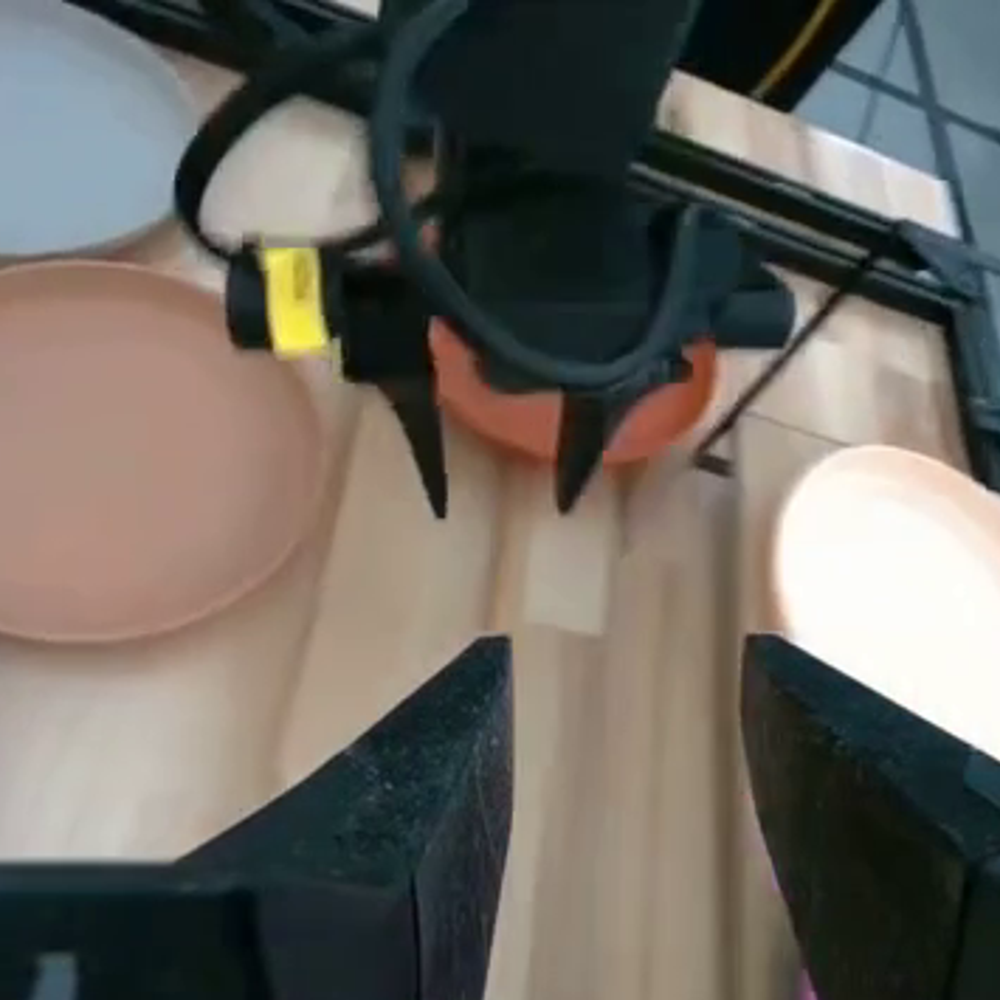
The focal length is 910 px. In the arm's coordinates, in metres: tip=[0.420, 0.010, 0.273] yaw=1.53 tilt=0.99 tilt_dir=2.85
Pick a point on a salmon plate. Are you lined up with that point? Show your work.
Salmon plate: pixel (80, 449)
Spot straight below the gripper: (315, 962)
Offset right in the picture ≈ -0.129 m
Offset up in the picture ≈ 0.193 m
Picture right, in the arm's axes = (cos(yaw), sin(yaw)) = (cos(1.53), sin(1.53)) = (0.041, 0.999)
Picture up, in the arm's axes = (-sin(yaw), cos(yaw)) = (-0.999, 0.041)
Move = offset right · picture right + offset up · picture up = -0.129 · (0.041, 0.999) + 0.193 · (-0.999, 0.041) = (-0.198, -0.121) m
Goal = tip + move = (0.420, 0.010) + (-0.198, -0.121) = (0.222, -0.111) m
Length of the move = √((-0.198)² + (-0.121)²) = 0.232 m
Lined up (within 0.02 m)? 0.232 ≥ 0.02, so no
